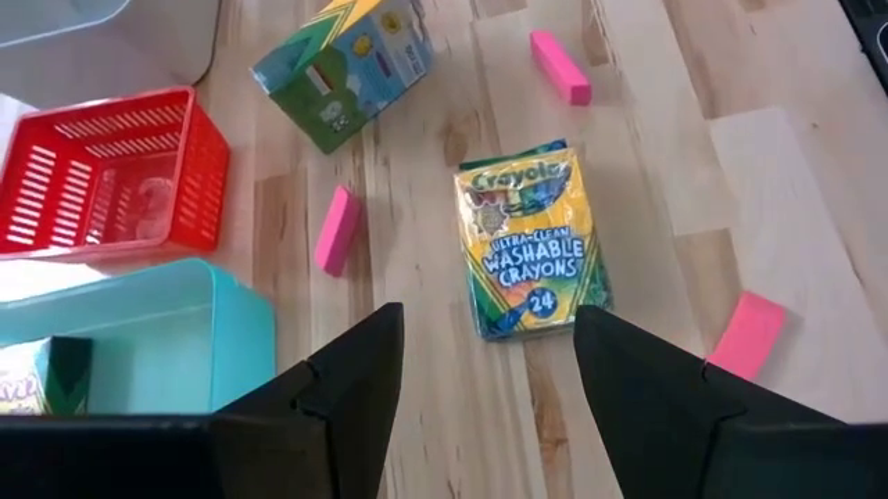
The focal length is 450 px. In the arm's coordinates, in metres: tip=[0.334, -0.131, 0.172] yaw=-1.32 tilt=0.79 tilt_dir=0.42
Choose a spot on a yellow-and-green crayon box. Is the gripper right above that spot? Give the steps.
Yellow-and-green crayon box: at (532, 236)
Where the gripper would land: (514, 401)
Error right in the picture ≈ 0.016 m
Error up in the picture ≈ 0.082 m
Picture right, in the arm's axes = (cos(yaw), sin(yaw)) = (cos(-1.32), sin(-1.32)) = (0.248, -0.969)
Picture up, in the arm's axes = (-sin(yaw), cos(yaw)) = (0.969, 0.248)
Move = error right * picture right + error up * picture up = 0.016 * (0.248, -0.969) + 0.082 * (0.969, 0.248) = (0.083, 0.005) m
Target = tip + move = (0.334, -0.131) + (0.083, 0.005) = (0.417, -0.126) m
Distance to move = sqrt(0.083^2 + 0.005^2) = 0.083 m
Lined up (within 0.02 m)? 0.083 >= 0.02, so no
